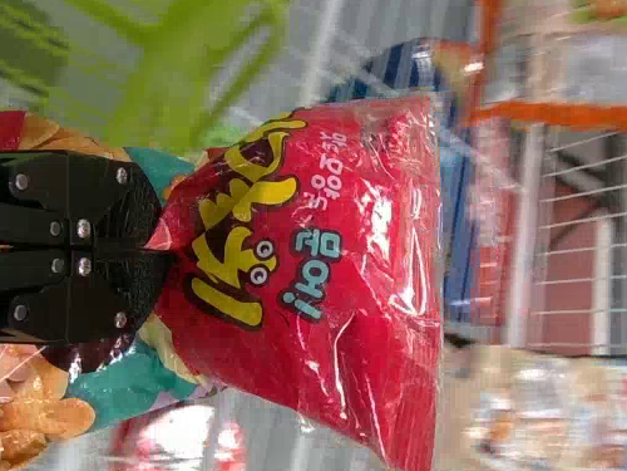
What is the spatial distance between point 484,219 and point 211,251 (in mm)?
352

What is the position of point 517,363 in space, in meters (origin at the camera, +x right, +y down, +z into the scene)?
(0.121, 0.076, 0.286)

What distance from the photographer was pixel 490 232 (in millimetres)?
445

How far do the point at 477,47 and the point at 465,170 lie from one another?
11.1cm

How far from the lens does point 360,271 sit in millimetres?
128

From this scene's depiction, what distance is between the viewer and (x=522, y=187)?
0.46 m

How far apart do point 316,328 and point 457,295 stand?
33.2 cm

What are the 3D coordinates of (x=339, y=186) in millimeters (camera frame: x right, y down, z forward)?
(7, -13, 135)

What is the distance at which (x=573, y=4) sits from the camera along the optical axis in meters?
0.37

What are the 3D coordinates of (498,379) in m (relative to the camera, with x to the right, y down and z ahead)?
(0.109, 0.085, 0.285)

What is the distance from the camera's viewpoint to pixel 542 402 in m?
0.27

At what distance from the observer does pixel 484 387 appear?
0.28 m

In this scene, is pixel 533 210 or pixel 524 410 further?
pixel 533 210

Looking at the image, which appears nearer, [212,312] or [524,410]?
[212,312]

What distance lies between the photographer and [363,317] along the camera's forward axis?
0.414ft

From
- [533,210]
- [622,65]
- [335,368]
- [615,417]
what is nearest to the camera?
[335,368]

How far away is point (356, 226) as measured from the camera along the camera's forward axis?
0.13 m

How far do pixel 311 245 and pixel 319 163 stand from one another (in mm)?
24

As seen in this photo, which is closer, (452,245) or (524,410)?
(524,410)

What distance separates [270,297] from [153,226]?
43mm

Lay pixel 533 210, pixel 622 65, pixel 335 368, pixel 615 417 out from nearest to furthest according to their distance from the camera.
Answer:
pixel 335 368, pixel 615 417, pixel 622 65, pixel 533 210

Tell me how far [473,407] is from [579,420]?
2.27 inches

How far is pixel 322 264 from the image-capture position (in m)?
0.13
